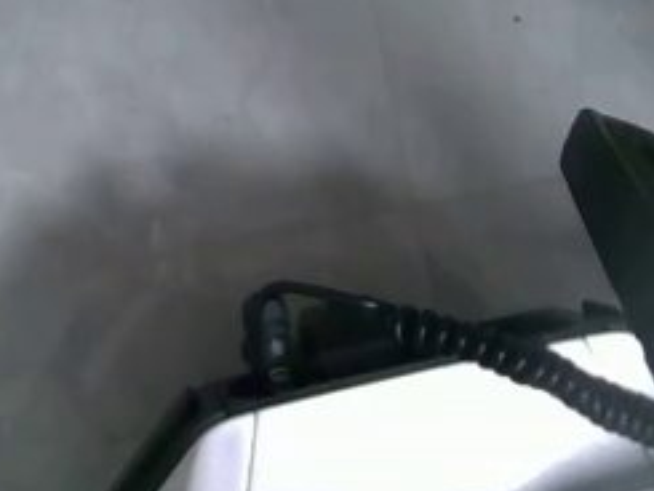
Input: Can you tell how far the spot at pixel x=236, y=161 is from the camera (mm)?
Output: 677
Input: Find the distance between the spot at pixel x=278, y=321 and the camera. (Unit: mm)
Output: 485
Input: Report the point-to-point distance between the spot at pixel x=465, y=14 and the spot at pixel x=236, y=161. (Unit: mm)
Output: 217
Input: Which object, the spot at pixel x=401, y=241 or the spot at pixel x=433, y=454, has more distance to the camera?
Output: spot at pixel x=401, y=241
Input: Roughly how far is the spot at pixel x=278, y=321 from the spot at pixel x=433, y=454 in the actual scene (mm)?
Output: 106
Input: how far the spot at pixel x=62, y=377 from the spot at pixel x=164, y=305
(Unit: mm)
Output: 98
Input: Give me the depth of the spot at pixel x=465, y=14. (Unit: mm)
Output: 704
